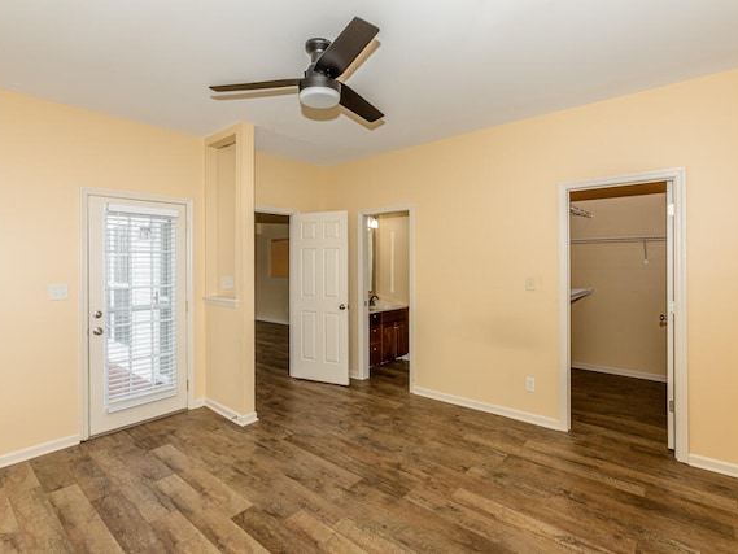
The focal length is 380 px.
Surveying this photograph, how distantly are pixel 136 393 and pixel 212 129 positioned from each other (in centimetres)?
261

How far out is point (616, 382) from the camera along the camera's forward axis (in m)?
4.81

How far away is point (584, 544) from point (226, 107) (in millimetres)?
3840

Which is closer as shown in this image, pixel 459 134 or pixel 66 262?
pixel 66 262

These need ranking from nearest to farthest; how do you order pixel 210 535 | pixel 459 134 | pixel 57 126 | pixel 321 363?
pixel 210 535
pixel 57 126
pixel 459 134
pixel 321 363

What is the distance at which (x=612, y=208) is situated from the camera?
5253mm

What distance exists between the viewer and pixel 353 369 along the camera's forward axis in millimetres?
4972

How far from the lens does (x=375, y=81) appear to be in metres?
2.76

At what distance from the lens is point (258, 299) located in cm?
970

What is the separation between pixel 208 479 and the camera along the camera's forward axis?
2595 millimetres

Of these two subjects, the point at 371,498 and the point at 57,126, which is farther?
the point at 57,126

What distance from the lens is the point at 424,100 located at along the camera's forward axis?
10.2ft

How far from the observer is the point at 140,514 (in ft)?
7.31

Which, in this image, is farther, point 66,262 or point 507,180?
point 507,180

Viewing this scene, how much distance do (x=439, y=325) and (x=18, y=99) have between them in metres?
4.13

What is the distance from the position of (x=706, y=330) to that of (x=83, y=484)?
447cm

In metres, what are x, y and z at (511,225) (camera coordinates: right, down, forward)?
(1.35, -0.49, 3.65)

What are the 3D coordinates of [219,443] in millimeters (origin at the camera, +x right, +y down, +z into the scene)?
(-1244, 1382, 3132)

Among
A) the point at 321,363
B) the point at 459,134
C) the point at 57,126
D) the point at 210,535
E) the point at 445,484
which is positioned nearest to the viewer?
the point at 210,535

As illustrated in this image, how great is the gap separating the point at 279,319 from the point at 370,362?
4.49 m

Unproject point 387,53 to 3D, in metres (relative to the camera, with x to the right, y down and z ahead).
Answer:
(0.11, -1.40, 2.40)

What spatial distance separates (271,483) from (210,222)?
103 inches

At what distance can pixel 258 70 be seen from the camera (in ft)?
8.50
